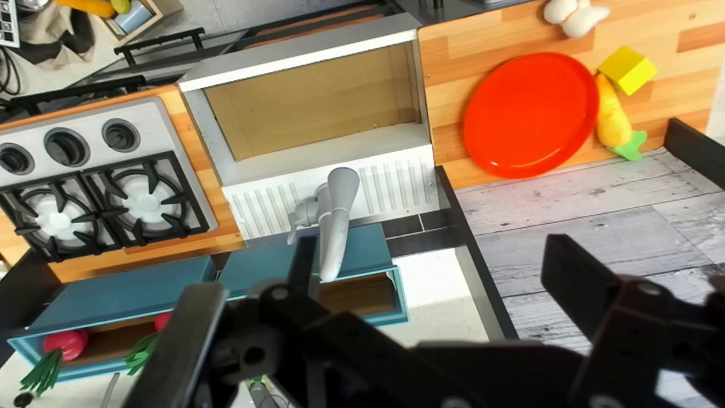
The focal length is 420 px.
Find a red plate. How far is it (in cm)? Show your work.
Position in the image: (533, 115)
Edges: (463, 115), (597, 115)
Apparent size = 597 - 463 = 134 px
Real size ≈ 18.5 cm
Distance from the camera = focal length · real size / apparent size = 420 · 18.5 / 134 = 58.0 cm
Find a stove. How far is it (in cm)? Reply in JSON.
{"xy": [145, 121], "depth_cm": 61.4}
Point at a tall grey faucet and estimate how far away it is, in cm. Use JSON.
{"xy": [338, 218], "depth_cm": 59.6}
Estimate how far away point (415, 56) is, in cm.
58.4
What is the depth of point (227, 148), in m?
0.703
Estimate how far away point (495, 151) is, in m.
0.618
